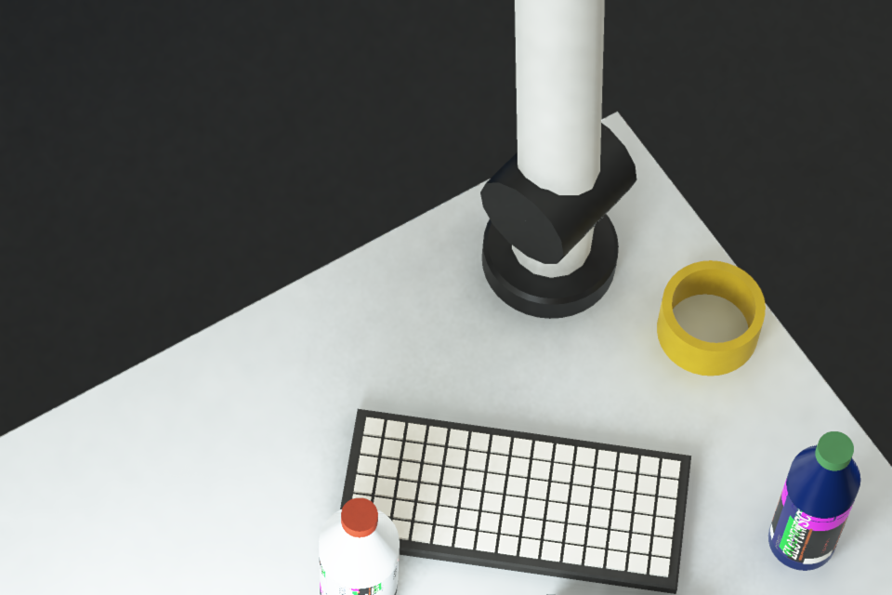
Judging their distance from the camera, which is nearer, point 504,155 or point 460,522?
point 460,522

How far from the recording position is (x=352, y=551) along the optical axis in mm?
2209

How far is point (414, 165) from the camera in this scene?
3338 millimetres

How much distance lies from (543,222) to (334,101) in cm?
106.5

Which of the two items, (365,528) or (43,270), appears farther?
(43,270)

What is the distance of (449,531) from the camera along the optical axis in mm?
2368

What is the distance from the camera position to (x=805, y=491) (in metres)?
2.263

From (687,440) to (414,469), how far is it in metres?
0.249

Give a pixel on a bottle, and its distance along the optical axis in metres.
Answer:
(815, 503), 2.264 metres

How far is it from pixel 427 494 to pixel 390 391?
0.115m

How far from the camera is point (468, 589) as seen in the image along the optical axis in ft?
7.744

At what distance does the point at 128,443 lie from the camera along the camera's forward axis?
2.417 meters

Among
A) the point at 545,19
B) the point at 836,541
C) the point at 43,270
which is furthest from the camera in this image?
the point at 43,270

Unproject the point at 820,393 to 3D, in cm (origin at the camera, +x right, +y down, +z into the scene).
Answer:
(34.1, 8.7, 246.4)

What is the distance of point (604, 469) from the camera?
240.5 cm

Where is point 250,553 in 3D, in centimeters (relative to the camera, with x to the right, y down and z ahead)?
(-17.1, 22.4, 237.0)

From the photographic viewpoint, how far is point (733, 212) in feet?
10.895

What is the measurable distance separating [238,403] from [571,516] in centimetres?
31.9
